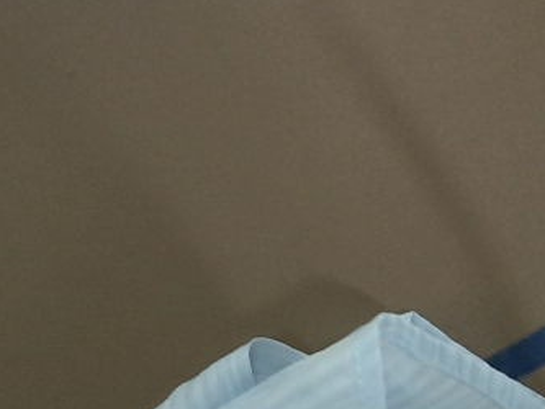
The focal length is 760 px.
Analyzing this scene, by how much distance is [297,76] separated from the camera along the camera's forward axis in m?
0.212

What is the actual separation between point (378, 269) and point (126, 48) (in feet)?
0.309

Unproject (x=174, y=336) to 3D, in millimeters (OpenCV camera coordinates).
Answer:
(-28, 38, 215)

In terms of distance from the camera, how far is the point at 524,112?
8.32 inches

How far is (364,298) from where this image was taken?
0.213 m

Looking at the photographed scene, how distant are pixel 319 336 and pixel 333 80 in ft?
0.233

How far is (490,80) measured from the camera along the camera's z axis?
0.693ft

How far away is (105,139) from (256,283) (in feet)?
0.195

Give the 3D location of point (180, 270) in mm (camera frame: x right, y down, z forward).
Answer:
(-26, 19, 214)

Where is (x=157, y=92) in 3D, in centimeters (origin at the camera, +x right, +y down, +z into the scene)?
(-3.2, -3.2, 21.3)

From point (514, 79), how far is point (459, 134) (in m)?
0.020

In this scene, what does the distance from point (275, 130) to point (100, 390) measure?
9.1cm

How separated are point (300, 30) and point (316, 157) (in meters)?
0.035

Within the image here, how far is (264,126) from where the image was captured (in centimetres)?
21.3

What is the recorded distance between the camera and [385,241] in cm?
21.3

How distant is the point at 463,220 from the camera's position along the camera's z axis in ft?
0.696

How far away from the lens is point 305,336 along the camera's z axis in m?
0.213

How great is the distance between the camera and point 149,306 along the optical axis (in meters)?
0.215
